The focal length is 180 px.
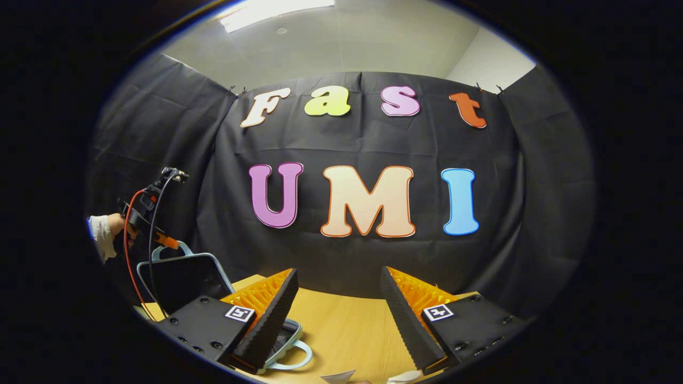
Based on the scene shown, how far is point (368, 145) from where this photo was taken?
0.684 m

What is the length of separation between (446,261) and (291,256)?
0.658 meters

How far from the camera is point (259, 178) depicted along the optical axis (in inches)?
28.79

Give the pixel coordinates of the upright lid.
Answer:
[181, 280]

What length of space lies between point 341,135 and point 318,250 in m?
0.572

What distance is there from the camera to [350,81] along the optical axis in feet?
2.539

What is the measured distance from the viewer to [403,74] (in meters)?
0.730

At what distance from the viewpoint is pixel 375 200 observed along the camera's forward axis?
0.635 m

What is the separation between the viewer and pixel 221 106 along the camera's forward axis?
83.8 centimetres

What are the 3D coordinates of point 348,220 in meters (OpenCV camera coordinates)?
(0.025, 0.101, 0.641)

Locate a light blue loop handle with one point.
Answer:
(291,354)

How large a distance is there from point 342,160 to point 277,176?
30.0cm

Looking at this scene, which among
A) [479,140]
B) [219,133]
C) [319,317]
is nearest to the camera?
[319,317]

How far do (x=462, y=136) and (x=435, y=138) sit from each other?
15.5 centimetres

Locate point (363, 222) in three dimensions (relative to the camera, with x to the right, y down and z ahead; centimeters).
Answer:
(8.1, 10.9, 63.0)

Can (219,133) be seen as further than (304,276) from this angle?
Yes

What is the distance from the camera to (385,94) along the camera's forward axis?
720mm

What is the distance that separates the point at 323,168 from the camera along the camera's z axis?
68.8cm

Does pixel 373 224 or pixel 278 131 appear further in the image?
pixel 278 131
